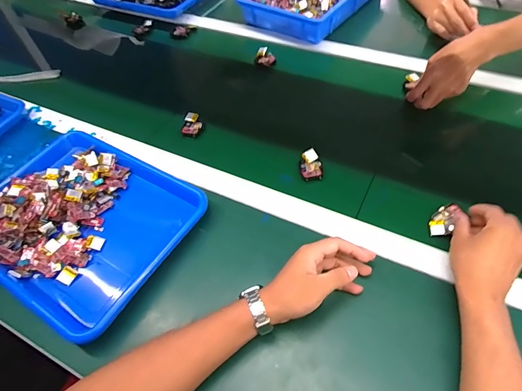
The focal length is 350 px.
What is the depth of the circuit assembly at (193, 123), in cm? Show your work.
Edge pixels: (195, 112), (189, 136)
Real span: about 4.8 cm
Span in pixels = sqrt((195 - 189)^2 + (136 - 112)^2) = 25 px
Depth = focal length * real span / span in pixels = 350 * 4.8 / 25 = 67.2 cm
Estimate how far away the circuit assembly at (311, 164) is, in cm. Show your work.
Edge pixels: (311, 147), (311, 180)
Real span: about 5.6 cm
Span in pixels = 180 - 147 = 33 px
Depth = focal length * real span / span in pixels = 350 * 5.6 / 33 = 59.4 cm
